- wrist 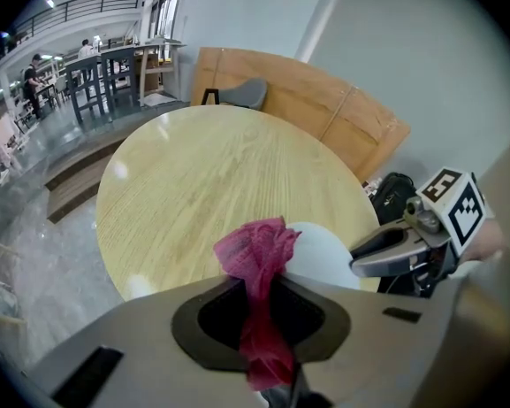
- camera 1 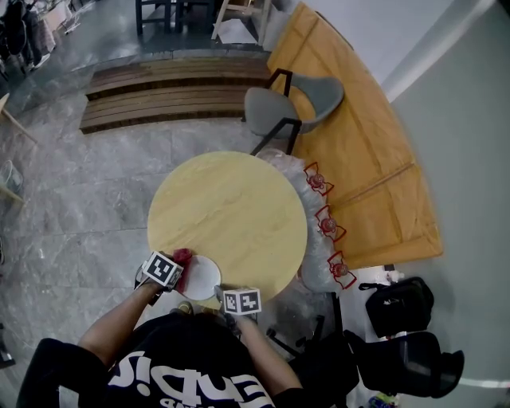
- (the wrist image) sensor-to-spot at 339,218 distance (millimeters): 225
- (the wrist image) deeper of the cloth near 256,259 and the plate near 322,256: plate
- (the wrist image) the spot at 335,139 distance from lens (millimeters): 715
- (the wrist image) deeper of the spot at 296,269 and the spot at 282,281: spot at 296,269
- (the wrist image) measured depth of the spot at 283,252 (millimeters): 92
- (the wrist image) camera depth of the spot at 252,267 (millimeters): 82
